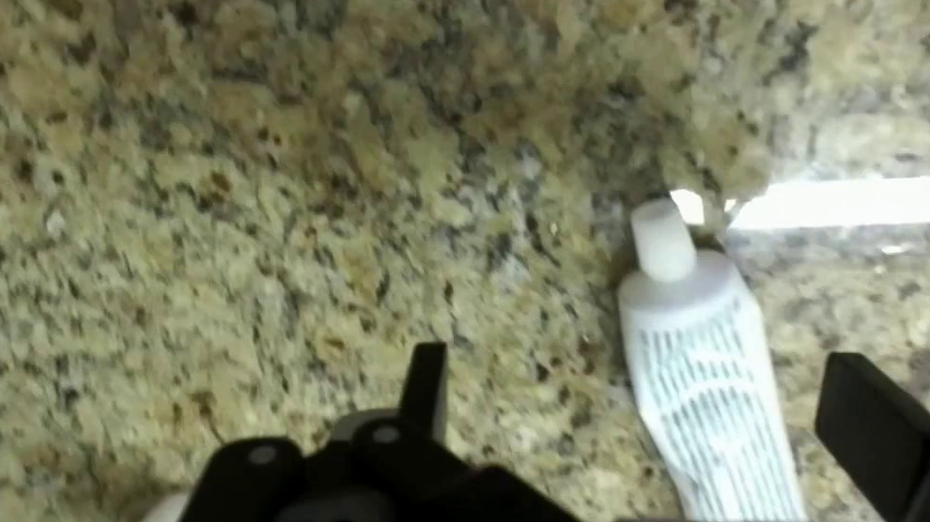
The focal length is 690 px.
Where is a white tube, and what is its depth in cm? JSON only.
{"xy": [711, 391], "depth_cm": 22.8}
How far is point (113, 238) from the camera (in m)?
0.248
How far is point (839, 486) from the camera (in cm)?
26.0
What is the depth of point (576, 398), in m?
0.256
